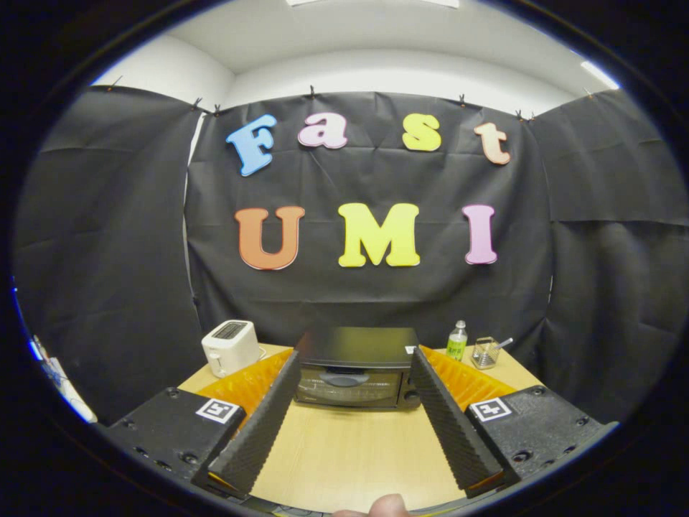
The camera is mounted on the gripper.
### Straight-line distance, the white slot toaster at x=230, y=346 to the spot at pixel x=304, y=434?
It's about 33.3 cm.

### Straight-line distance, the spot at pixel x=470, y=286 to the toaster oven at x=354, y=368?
It's about 70.4 cm.

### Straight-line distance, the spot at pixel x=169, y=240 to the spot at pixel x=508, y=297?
It's about 159.5 cm.

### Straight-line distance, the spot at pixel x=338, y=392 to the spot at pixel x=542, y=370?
It's about 115.4 cm.

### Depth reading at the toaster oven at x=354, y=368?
Somewhere near 43.2 cm.

